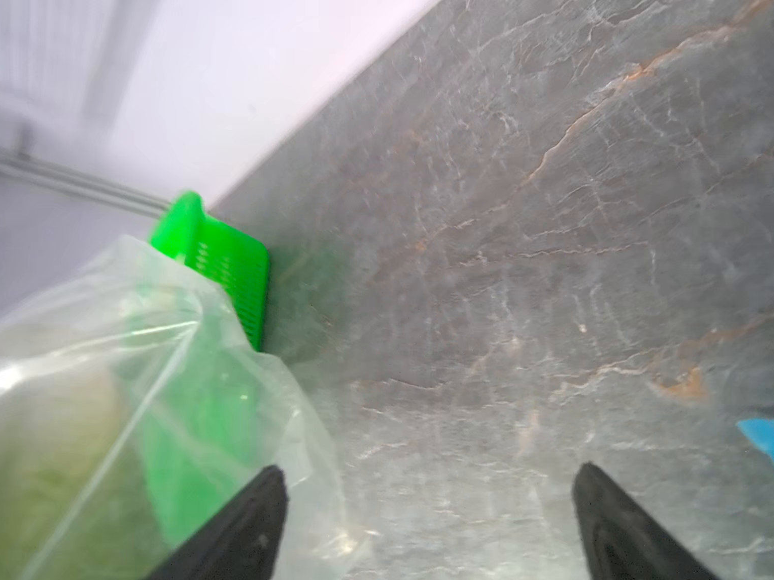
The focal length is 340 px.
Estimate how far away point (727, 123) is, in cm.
15.1
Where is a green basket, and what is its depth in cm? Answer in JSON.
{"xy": [221, 253], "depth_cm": 37.9}
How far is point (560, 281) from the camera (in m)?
0.19
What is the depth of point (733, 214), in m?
0.14
